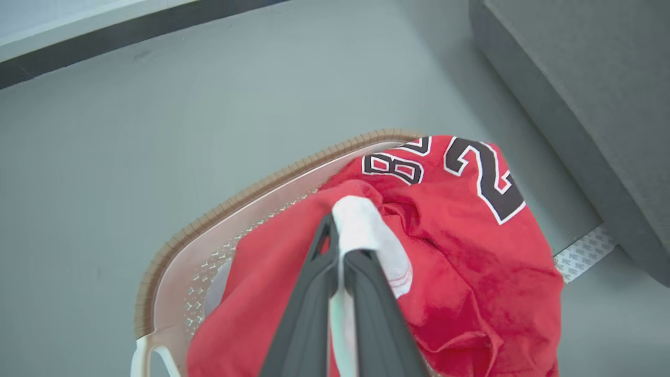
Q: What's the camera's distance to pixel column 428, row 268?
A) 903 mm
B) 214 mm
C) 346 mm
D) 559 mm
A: B)
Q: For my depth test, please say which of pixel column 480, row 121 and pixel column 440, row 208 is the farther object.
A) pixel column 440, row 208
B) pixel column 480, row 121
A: B)
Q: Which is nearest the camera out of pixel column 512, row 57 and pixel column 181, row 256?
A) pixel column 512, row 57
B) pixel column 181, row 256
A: B)
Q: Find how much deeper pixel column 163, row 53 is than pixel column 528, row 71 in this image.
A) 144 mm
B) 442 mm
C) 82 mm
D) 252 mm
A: C)
